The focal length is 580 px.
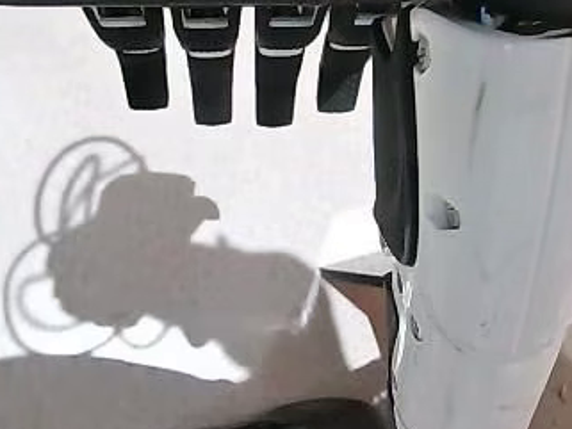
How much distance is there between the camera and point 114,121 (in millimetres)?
492

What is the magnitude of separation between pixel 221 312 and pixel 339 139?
0.602ft

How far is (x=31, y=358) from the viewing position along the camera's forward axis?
0.466 m

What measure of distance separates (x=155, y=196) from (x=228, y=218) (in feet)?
0.215

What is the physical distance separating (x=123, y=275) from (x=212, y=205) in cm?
9.4

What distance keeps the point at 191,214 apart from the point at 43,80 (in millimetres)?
172

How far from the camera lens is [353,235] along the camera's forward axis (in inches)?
20.76

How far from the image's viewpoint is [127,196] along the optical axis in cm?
49.0

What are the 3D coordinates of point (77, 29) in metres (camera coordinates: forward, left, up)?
(0.491, 0.184, 0.163)

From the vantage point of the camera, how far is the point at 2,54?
47.7 centimetres

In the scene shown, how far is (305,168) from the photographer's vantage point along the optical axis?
1.704 ft

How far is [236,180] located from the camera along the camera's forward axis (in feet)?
1.668

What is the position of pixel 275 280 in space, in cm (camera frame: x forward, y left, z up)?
(51.2, 1.0, -5.6)

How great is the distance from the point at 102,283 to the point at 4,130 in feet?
0.503

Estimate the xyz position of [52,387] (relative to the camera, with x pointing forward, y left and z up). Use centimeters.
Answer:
(46.8, 18.6, -13.6)

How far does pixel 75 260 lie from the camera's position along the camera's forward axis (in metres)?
0.478

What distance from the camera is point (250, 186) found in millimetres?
510
